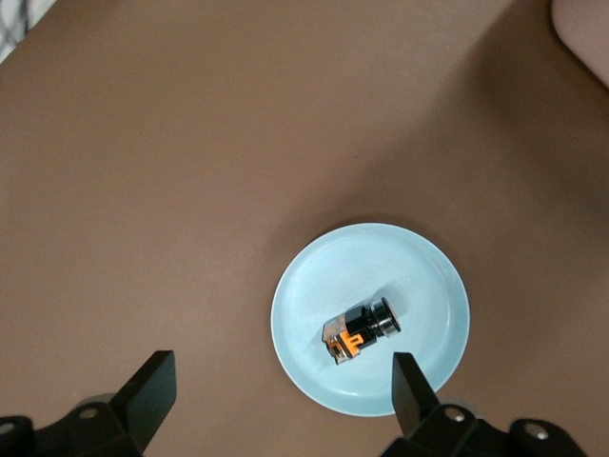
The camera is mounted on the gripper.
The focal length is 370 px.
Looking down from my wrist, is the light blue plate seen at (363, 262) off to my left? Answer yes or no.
no
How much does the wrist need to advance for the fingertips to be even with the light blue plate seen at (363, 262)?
7.4 inches
